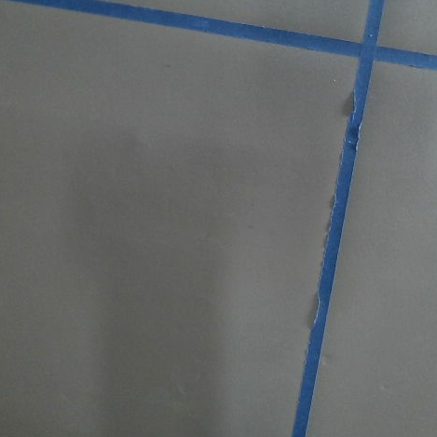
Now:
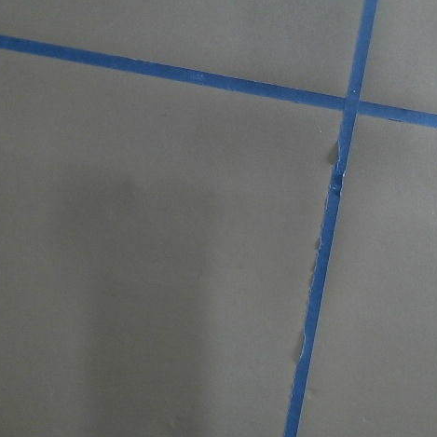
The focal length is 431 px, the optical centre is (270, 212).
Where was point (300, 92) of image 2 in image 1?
[312, 38]
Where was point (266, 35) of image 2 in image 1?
out of view
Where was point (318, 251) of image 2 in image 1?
[332, 209]
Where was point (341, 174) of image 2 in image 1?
[357, 127]
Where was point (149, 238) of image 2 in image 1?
[154, 197]
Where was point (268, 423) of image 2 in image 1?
[282, 390]
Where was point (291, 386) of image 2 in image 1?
[305, 352]
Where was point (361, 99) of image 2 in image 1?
[378, 44]
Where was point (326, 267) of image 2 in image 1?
[341, 227]
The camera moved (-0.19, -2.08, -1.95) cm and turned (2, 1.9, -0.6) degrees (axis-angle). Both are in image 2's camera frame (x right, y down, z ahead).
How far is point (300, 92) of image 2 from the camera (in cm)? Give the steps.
In image 1: (312, 38)
Lens distortion: small
Without the rotation = (312, 38) rotated by (-2, -1.9, 0.6) degrees = (299, 56)
Shift in y = 56 - 92 = -36 px
Pixels from centre = 56 - 212 = -156 px
Depth = (focal length * move down - pixels from centre * move ahead) / shift = (431 * (-2.08) - (-156) * (-1.95)) / (-36) = (-896.48 - 304.2) / (-36) = -1200.68 / (-36) = 33.4 cm
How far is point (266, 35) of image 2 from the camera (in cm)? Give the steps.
In image 1: out of view, so can't triangulate
Estimated depth ≈ 33.0 cm
